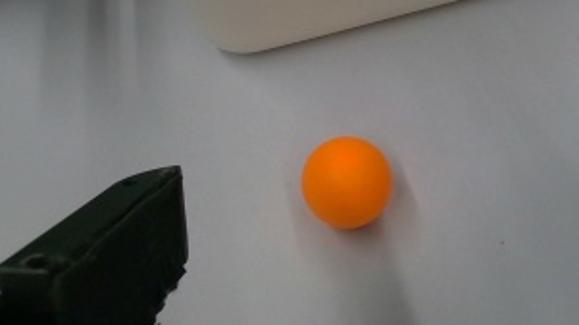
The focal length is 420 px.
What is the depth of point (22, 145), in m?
0.23
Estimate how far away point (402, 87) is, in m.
0.23
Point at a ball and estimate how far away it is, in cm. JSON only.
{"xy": [347, 181], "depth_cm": 16.9}
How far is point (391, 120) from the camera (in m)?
0.22
